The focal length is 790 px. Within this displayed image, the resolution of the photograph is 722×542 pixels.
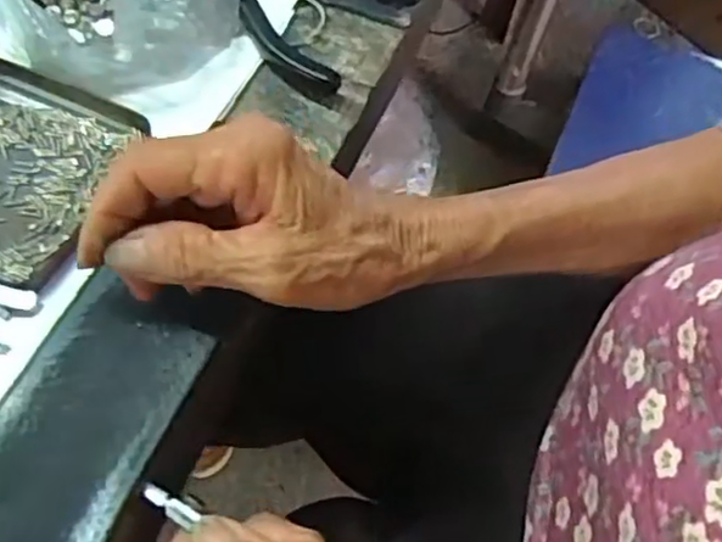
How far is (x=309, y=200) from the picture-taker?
0.26m

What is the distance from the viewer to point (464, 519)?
415 mm

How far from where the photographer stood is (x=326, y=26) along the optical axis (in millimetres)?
402

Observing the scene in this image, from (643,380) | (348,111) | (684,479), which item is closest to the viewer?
(684,479)

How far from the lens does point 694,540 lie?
0.23 m

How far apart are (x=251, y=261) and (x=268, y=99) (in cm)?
14.3

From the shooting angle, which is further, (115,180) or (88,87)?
(88,87)

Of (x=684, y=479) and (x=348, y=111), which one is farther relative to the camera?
(x=348, y=111)

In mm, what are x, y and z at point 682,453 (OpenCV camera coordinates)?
(96, 54, 249)

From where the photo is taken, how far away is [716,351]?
0.25 meters

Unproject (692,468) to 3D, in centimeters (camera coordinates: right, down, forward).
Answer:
(9.6, 5.7, 24.3)

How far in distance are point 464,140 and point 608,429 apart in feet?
3.47

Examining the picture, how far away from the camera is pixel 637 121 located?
1177 millimetres

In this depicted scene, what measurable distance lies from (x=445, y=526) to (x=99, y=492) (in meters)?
0.21

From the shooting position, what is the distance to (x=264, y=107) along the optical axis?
0.37 m

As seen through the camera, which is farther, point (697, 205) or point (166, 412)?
point (697, 205)

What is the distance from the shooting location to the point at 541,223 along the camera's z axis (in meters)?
0.31

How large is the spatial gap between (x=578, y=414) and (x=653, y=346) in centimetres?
4.6

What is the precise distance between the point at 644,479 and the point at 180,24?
267mm

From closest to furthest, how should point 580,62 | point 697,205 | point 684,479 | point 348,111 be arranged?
point 684,479 → point 697,205 → point 348,111 → point 580,62

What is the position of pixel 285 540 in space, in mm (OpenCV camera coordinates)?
(-24, 85, 255)

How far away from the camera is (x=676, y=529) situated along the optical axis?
238 mm

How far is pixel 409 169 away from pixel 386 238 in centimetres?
93.9
